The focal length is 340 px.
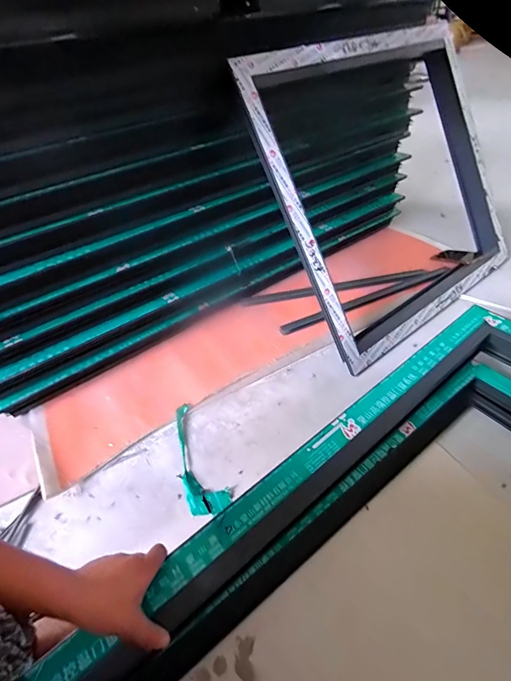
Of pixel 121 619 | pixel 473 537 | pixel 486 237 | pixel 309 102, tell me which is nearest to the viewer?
pixel 121 619

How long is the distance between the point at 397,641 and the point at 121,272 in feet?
2.792

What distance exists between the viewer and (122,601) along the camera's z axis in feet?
1.234

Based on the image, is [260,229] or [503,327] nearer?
[503,327]

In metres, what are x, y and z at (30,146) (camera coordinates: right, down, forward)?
(-0.369, -0.319, 0.561)

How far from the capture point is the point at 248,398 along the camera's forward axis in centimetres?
80.7

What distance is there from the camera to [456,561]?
1.843ft

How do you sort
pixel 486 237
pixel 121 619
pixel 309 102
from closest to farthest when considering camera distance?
pixel 121 619 → pixel 309 102 → pixel 486 237

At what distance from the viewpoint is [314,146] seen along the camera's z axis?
91.4 centimetres

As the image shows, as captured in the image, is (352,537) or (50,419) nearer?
(352,537)

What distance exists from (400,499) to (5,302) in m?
0.870

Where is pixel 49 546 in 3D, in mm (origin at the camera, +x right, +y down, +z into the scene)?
(-364, 364, 621)

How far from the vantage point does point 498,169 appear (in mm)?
1440

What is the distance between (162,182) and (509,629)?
3.402 feet

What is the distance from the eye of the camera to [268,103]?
0.798 meters

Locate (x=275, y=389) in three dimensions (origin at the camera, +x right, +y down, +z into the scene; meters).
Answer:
(0.048, 0.115, 0.825)

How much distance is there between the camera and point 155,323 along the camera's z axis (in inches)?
35.57

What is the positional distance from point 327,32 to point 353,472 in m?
0.920

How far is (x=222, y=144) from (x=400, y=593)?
36.98 inches

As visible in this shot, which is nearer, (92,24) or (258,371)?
(92,24)

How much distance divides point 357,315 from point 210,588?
2.398 feet

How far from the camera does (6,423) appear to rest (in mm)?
804

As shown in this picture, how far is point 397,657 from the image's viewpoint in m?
0.533
